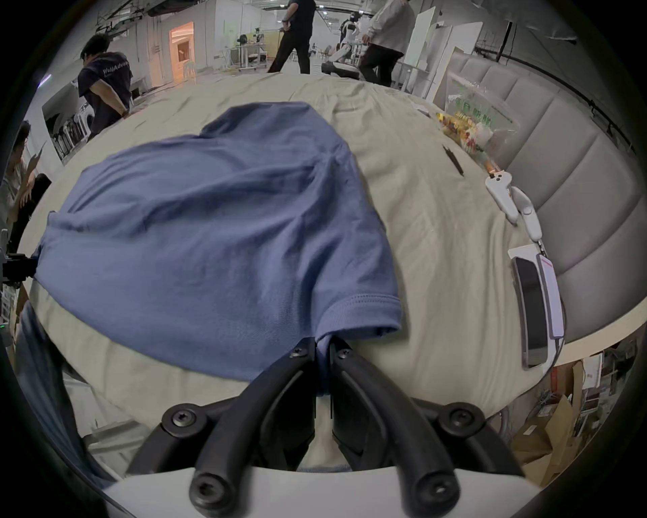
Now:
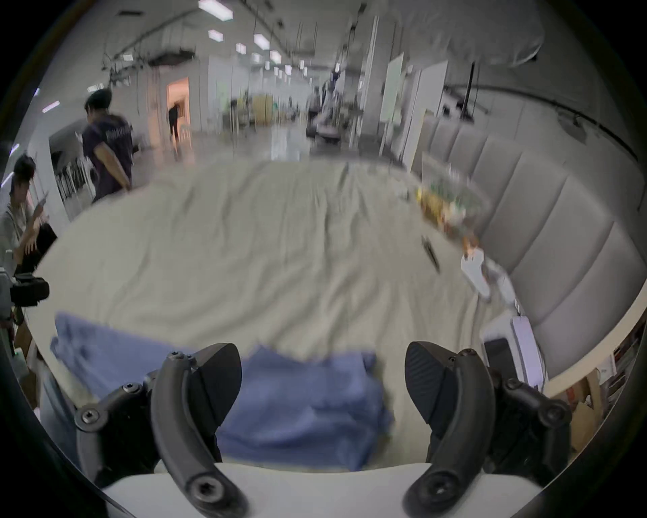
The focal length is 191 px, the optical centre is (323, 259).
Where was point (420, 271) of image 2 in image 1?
[442, 167]
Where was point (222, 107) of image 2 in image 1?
[230, 43]
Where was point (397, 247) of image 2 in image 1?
[415, 142]
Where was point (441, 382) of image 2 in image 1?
on the gripper
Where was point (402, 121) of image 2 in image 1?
[427, 68]
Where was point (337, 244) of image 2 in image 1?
[345, 125]
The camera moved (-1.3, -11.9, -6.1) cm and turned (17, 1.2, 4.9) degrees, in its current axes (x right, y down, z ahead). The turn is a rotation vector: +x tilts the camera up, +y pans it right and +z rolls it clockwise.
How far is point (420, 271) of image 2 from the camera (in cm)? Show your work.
In image 1: (442, 167)
Lens distortion: too large to triangulate
Depth by eye ≈ 38.1 cm
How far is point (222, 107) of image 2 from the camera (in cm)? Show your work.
In image 1: (230, 43)
Lens distortion: too large to triangulate
Depth by eye ≈ 437.9 cm
